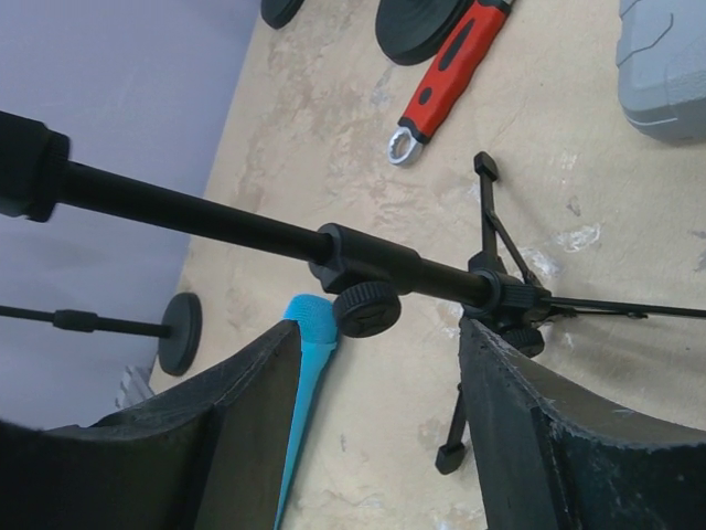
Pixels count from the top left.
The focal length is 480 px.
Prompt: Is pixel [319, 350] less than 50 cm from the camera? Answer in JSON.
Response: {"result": true}

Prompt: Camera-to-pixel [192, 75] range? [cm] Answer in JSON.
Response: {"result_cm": 72.0}

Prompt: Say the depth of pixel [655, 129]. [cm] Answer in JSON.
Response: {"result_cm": 21.0}

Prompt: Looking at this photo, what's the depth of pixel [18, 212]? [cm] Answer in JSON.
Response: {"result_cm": 10.6}

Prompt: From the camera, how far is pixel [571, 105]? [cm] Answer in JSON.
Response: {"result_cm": 27.4}

